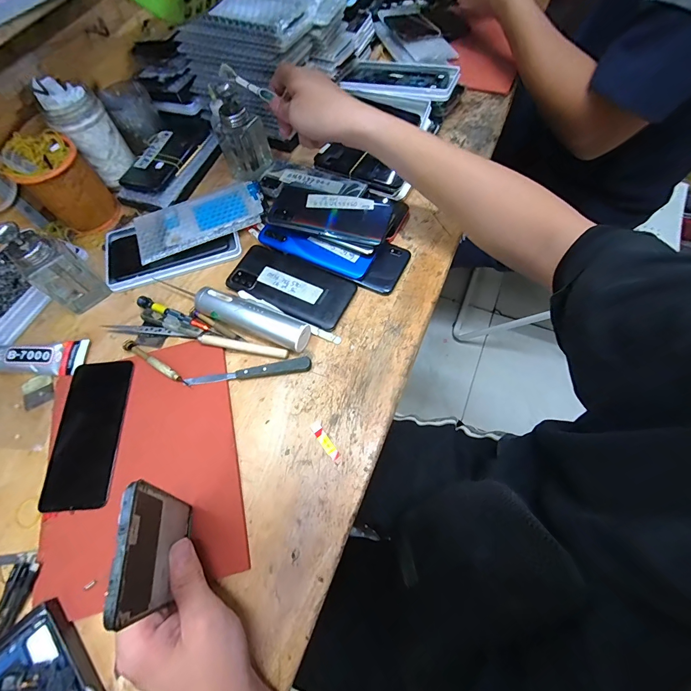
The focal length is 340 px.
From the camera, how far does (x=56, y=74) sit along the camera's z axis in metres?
0.469

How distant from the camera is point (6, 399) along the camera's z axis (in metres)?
0.404

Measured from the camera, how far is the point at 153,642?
226 mm

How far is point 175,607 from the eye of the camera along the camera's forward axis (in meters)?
0.256

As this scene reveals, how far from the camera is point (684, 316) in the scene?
21.0cm

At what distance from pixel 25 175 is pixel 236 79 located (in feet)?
0.948

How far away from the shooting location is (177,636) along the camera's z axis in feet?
0.774

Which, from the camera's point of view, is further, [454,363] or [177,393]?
[454,363]

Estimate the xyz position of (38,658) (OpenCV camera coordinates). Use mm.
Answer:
(-264, 269, 293)

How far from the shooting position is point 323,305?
1.365ft

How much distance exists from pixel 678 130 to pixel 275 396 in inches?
27.48

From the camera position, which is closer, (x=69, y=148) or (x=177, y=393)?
(x=177, y=393)

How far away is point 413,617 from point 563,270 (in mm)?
378

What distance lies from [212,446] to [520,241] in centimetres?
39.0

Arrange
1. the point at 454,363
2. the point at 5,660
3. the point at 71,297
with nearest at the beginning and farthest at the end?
1. the point at 5,660
2. the point at 71,297
3. the point at 454,363

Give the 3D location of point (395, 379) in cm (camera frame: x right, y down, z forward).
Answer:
(5.6, 3.8, 38.0)

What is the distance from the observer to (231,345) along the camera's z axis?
40.3cm

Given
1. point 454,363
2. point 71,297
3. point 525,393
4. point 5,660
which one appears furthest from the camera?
point 454,363

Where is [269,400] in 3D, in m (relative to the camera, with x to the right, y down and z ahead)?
(-0.085, 0.062, 0.384)

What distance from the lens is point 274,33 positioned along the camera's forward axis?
44.4 cm

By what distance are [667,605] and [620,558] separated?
1.65 inches

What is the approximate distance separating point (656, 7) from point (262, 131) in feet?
1.584
